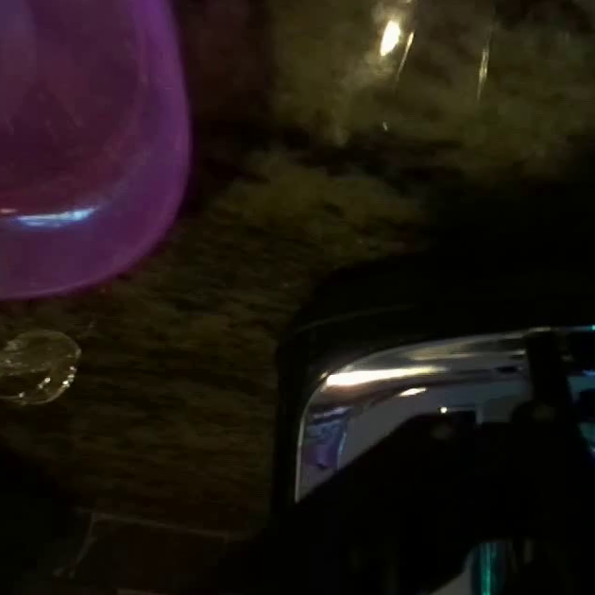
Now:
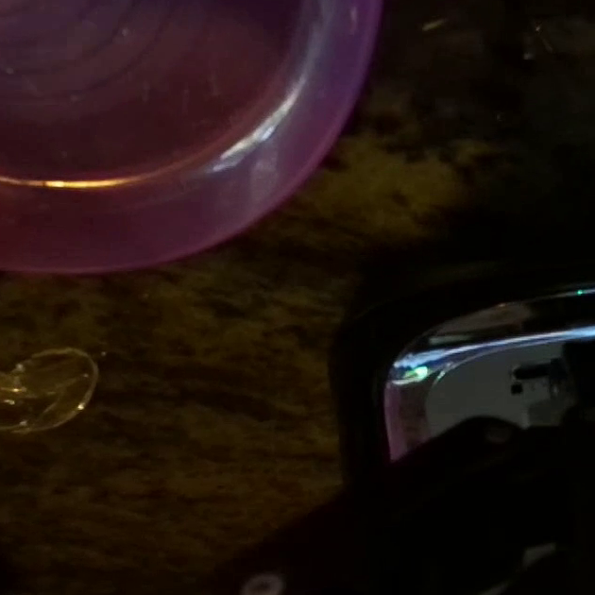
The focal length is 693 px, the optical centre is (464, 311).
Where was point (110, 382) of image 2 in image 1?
[99, 360]
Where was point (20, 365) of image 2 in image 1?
[11, 343]
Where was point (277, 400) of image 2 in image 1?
[262, 380]
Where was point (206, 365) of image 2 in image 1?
[183, 349]
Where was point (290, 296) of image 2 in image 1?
[244, 295]
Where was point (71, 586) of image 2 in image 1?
[126, 506]
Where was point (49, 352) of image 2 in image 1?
[33, 334]
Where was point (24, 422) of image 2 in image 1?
[21, 394]
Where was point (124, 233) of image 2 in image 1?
[23, 261]
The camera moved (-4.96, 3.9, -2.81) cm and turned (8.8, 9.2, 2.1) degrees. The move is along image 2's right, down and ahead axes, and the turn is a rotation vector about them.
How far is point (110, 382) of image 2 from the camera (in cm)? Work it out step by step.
Same point in image 1: (99, 360)
Lens distortion: small
Without the rotation = (99, 360) rotated by (-8.8, -9.2, -2.1) degrees = (-66, 498)
Parallax in x = -66 − 110 = -176 px
Pixels from centre = -66 − 464 = -530 px
Depth = (focal length × move right − pixels from centre × move ahead) ÷ parallax = (693 × (-4.96) − (-530) × (-2.81)) ÷ (-176) = (-3437.28 − 1489.3) ÷ (-176) = -4926.58 ÷ (-176) = 28.0 cm
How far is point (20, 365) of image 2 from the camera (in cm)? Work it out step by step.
Same point in image 1: (11, 343)
Lens distortion: small
Without the rotation = (11, 343) rotated by (-8.8, -9.2, -2.1) degrees = (-178, 485)
Parallax in x = -178 − 20 = -198 px
Pixels from centre = -178 − 464 = -642 px
Depth = (focal length × move right − pixels from centre × move ahead) ÷ parallax = (693 × (-4.96) − (-642) × (-2.81)) ÷ (-198) = (-3437.28 − 1804.02) ÷ (-198) = -5241.3 ÷ (-198) = 26.5 cm
